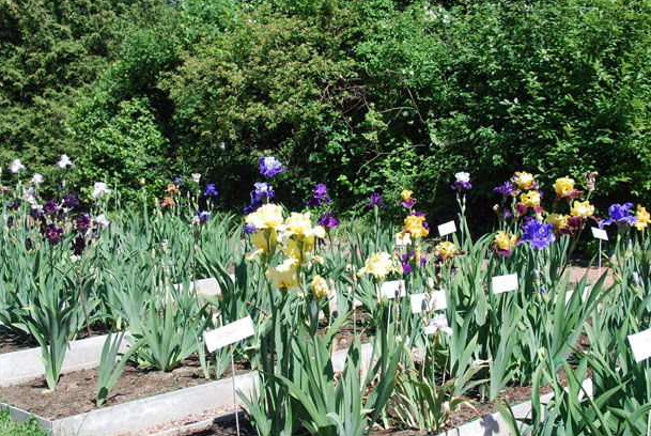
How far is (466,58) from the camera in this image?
28.4 feet

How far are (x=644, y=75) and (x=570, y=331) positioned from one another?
14.7 ft

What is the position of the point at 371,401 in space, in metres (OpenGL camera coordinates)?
(0.18, -0.72, -2.70)

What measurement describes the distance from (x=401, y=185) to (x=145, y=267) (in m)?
4.92

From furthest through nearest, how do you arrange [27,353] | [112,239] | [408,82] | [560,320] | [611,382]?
[408,82] > [112,239] > [27,353] > [560,320] > [611,382]

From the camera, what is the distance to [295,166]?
11.1 meters

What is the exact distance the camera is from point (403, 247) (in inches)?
161

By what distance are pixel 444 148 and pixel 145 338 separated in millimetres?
6055

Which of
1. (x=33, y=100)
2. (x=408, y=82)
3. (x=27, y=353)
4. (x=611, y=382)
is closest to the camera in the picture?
(x=611, y=382)

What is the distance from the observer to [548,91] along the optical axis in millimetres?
7551

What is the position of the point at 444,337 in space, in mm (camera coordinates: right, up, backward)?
(590, -592, -3409)

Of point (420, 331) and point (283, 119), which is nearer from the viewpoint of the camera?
point (420, 331)

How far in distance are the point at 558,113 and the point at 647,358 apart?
5.49 meters

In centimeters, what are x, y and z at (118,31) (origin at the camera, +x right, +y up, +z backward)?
(-531, 477, -1769)

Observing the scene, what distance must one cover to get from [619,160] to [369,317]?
4026 millimetres

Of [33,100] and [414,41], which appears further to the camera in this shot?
[33,100]

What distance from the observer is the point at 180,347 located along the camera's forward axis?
3916mm

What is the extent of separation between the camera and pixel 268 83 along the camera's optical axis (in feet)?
34.1

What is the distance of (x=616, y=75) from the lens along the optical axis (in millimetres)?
7165

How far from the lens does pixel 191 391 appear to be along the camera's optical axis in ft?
11.5

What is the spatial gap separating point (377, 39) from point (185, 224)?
5.10 m

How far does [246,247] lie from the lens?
479cm

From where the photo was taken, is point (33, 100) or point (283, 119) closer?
point (283, 119)
